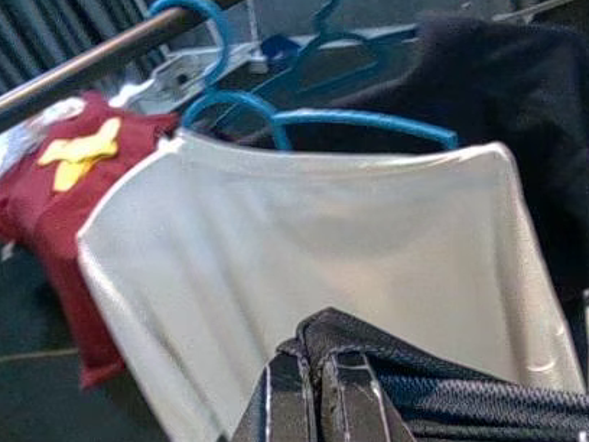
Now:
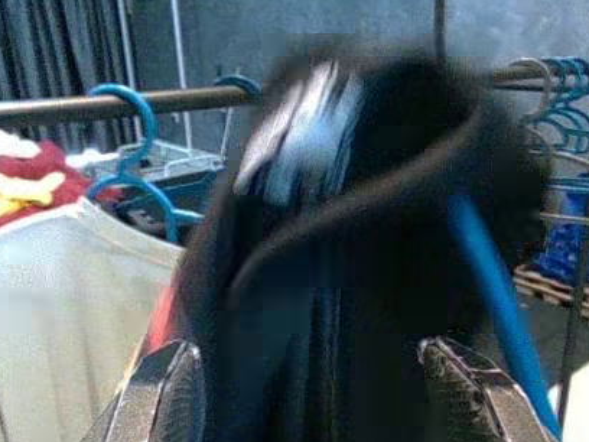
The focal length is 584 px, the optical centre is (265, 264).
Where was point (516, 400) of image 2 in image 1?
on the gripper
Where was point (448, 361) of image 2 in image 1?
on the gripper
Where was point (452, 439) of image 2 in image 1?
on the gripper
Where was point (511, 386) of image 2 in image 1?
on the gripper
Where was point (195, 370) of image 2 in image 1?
on the gripper
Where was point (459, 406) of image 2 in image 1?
on the gripper
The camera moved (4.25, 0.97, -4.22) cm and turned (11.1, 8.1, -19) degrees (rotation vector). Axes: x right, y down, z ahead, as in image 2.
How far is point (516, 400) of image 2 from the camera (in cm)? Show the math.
In image 1: it moves with the camera, so can't triangulate
Estimated depth ≈ 7.8 cm
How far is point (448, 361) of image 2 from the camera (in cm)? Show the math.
In image 1: it moves with the camera, so can't triangulate
Estimated depth ≈ 9.0 cm
